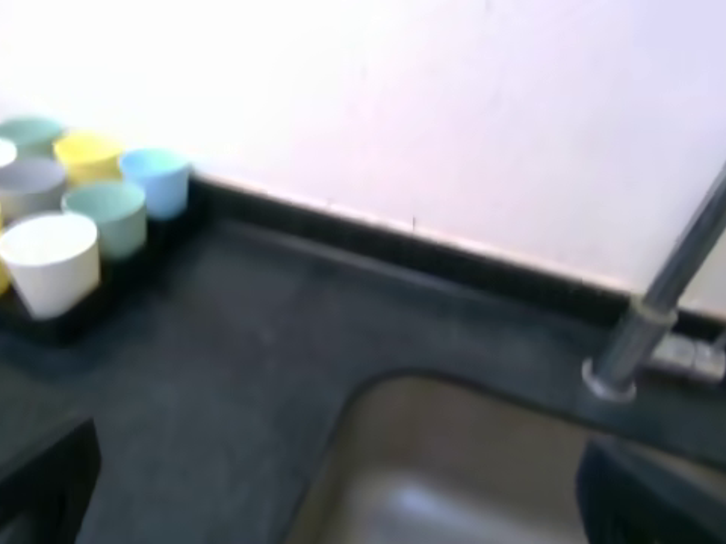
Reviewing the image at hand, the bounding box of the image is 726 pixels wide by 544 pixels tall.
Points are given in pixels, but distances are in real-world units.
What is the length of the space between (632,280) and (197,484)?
0.466 m

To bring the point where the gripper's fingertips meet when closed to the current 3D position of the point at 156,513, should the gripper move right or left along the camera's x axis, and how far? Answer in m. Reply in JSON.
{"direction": "left", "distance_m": 0.132}

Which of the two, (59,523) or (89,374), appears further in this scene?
(89,374)

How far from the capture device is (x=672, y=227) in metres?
0.495

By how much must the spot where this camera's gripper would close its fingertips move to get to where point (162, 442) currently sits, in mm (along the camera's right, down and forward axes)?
(-145, 91, 263)

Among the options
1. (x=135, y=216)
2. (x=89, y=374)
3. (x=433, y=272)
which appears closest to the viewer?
(x=89, y=374)

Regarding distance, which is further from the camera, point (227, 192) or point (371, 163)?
point (227, 192)

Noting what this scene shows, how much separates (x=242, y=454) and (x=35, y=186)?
0.340 meters

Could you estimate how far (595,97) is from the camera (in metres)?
0.453

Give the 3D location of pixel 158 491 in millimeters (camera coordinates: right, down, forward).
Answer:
(-141, 151, 330)

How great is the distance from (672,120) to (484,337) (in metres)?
0.256

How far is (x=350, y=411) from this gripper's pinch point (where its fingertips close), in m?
0.326

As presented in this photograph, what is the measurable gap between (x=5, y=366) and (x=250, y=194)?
304 mm

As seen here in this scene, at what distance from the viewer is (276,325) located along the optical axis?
0.477 meters

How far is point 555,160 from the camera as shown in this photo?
491mm

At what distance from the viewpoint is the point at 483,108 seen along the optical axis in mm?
482

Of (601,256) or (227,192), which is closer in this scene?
(601,256)

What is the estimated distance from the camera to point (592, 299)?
1.770ft

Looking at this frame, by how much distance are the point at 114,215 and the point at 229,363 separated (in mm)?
191

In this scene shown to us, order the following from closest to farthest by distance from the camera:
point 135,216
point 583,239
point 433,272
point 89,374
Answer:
point 89,374 → point 135,216 → point 583,239 → point 433,272

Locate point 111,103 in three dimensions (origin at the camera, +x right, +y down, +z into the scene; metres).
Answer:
(-0.307, -0.205, 0.587)

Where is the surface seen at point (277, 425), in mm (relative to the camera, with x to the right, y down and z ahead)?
(-68, 121, 385)

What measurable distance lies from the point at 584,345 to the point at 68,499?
520 millimetres

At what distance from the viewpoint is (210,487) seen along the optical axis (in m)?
0.337

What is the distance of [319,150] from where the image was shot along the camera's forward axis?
0.549 meters

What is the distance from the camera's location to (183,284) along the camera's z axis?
0.505 metres

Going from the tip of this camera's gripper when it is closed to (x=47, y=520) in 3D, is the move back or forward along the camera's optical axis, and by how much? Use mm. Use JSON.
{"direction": "back", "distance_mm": 19}
